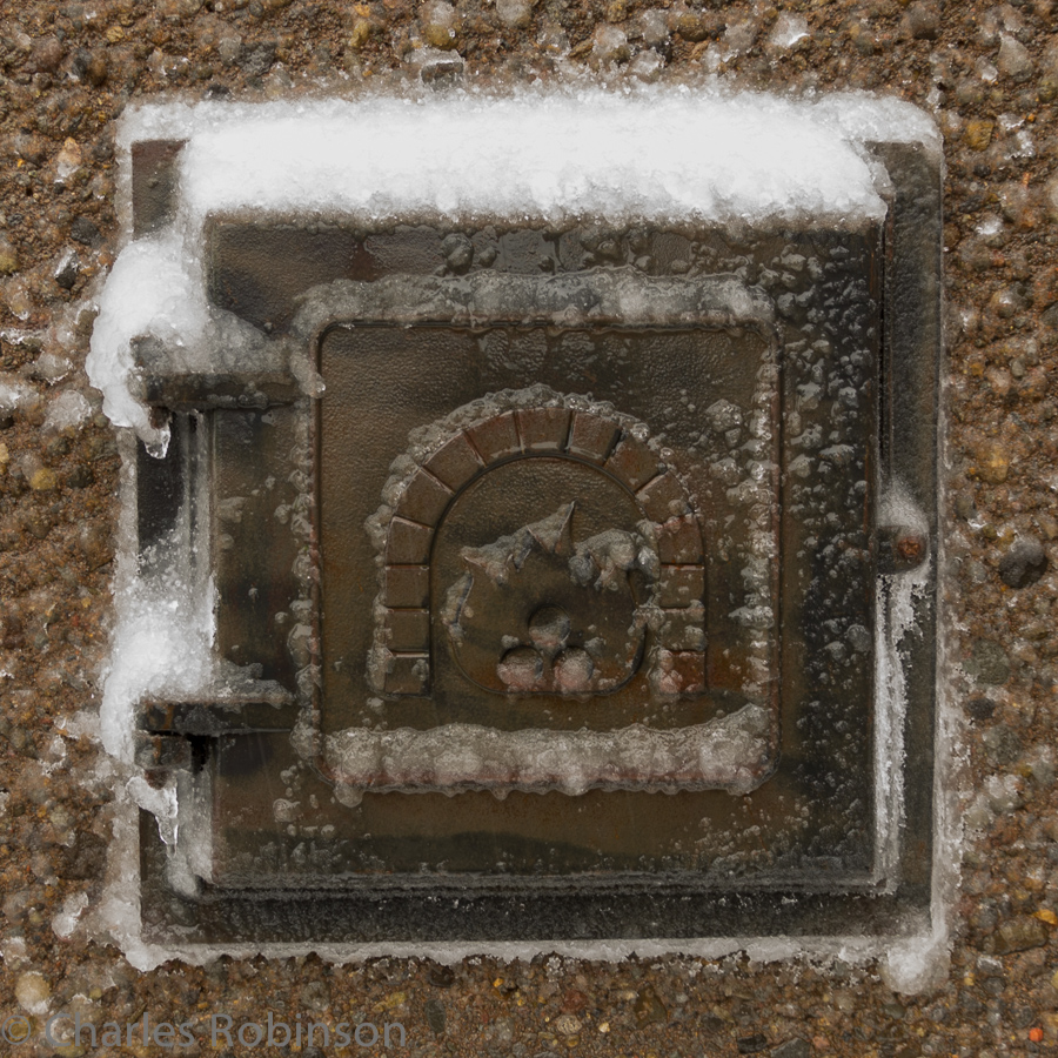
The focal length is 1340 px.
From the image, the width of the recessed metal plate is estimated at 26.9 centimetres.
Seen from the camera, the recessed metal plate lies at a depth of 40.6 centimetres.
